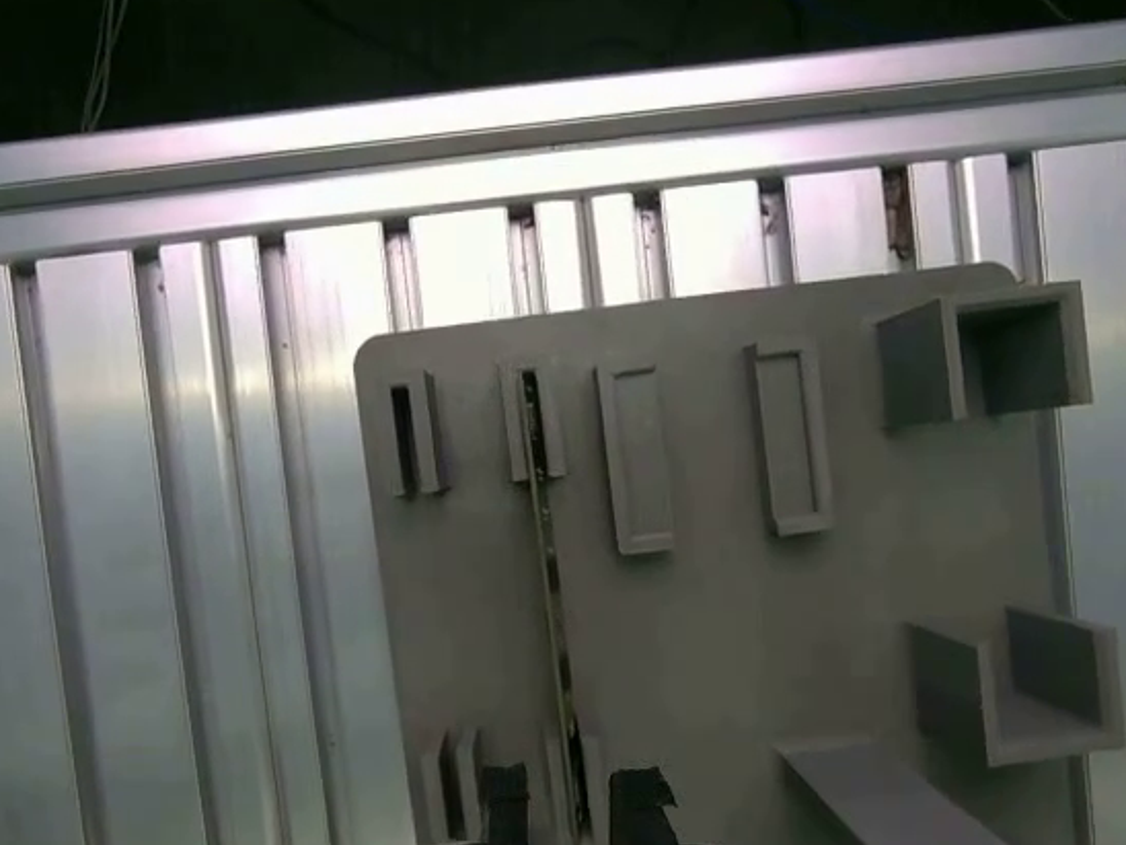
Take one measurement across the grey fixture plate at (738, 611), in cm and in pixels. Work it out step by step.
True size ≈ 20.7 cm
Edge pixels: (393, 644), (1052, 569)
Size in the image = √((1052 − 393)² + (644 − 569)²) = 663 px
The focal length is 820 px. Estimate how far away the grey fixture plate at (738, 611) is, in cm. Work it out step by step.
Distance from the camera = focal length × true size ÷ size in the image = 820 × 20.7 ÷ 663 = 25.6 cm
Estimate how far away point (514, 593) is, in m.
0.25
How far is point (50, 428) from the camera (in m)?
0.26
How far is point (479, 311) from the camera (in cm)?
25.7
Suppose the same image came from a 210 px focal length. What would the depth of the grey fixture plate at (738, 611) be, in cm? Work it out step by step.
Distance from the camera = focal length × true size ÷ size in the image = 210 × 20.7 ÷ 663 = 6.6 cm
